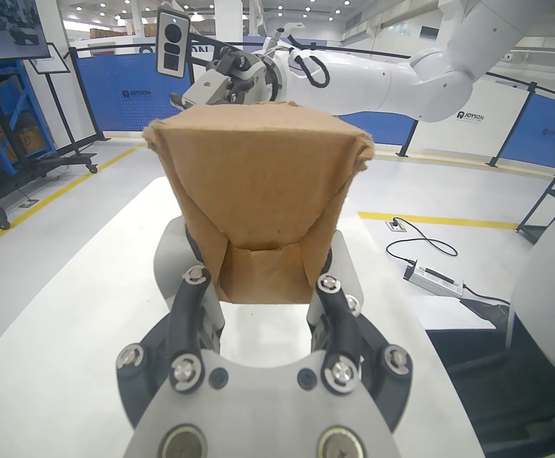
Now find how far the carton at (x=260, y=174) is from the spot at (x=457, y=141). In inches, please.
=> 162.4
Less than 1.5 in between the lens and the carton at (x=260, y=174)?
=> Nope
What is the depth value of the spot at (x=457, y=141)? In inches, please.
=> 111.0
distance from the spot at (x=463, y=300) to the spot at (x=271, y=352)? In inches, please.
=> 30.1
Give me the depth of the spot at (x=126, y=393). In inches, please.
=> 2.4
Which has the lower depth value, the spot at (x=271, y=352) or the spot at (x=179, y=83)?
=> spot at (x=271, y=352)
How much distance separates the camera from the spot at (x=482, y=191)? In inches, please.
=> 83.6
